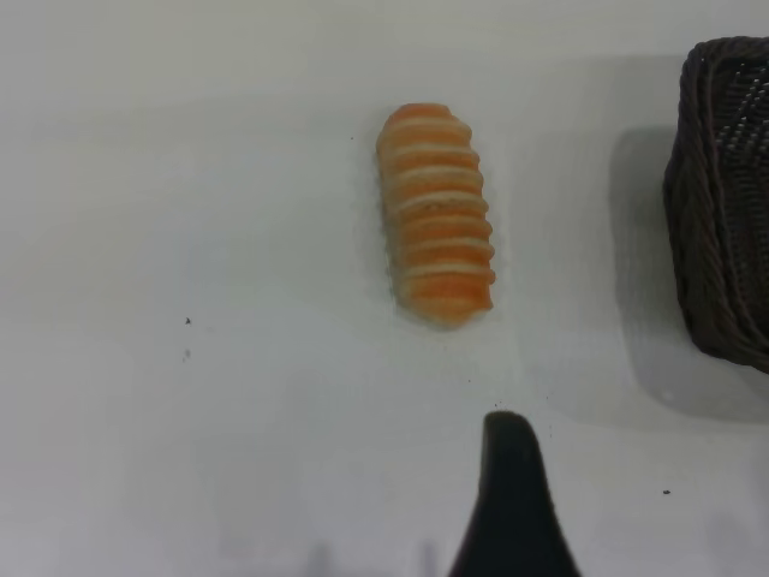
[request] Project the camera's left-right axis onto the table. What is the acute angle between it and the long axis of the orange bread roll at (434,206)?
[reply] 84°
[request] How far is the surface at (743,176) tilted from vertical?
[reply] 84°
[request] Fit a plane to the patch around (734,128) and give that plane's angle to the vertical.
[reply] 22°
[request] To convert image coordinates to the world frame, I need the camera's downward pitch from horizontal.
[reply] 69°
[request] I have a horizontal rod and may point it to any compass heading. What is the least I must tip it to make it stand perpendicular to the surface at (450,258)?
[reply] 85°
